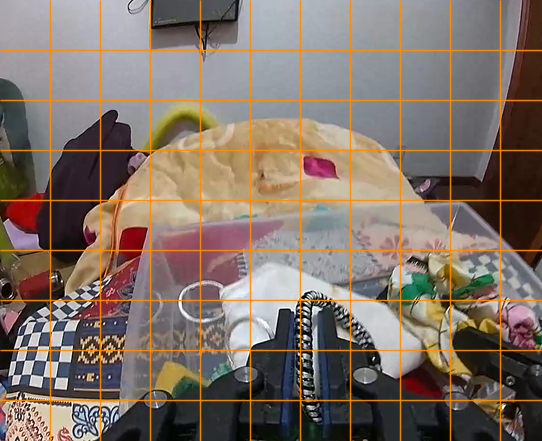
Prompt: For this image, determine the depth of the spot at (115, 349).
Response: About 0.19 m

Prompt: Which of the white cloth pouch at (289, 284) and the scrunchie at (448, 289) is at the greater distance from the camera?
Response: The white cloth pouch

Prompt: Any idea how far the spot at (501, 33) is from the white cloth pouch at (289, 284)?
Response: About 2.43 m

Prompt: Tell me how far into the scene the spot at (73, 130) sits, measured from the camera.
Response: About 1.23 m

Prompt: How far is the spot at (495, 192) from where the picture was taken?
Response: About 1.80 m

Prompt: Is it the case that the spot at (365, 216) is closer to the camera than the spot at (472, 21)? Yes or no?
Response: Yes

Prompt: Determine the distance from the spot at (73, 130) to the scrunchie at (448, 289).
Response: About 1.66 m

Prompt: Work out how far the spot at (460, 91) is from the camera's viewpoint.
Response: About 1.56 m

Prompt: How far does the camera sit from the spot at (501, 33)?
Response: About 1.31 m

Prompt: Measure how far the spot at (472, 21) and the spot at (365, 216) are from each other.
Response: About 2.07 m

